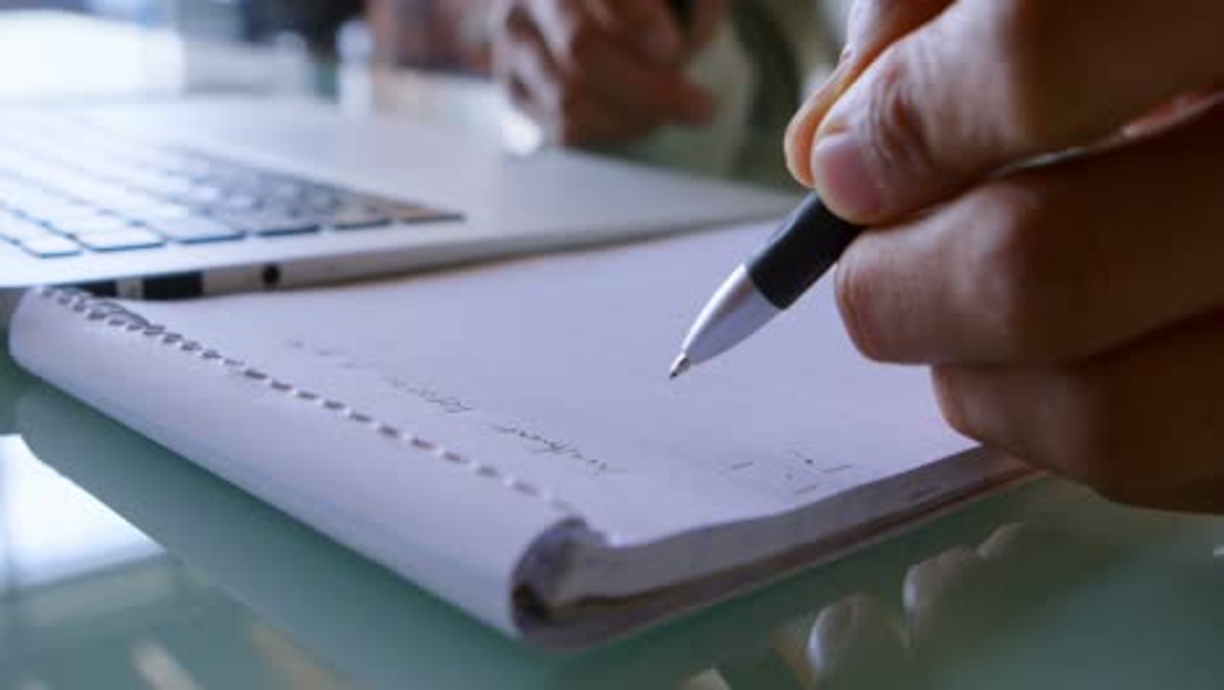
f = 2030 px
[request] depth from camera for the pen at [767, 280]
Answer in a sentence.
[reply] The depth is 351 mm.
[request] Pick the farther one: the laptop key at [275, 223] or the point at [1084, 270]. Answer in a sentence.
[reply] The laptop key at [275, 223] is the farther one.
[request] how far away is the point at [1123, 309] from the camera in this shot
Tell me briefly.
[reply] 314 mm or so.
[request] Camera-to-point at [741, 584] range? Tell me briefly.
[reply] Approximately 317 mm.
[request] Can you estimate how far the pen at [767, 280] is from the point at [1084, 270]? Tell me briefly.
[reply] About 60 mm, straight-line.
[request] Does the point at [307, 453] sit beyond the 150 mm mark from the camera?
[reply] Yes
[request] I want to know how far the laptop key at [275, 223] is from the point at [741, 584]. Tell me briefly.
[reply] About 206 mm, straight-line.
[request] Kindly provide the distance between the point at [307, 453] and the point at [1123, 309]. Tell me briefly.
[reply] approx 131 mm
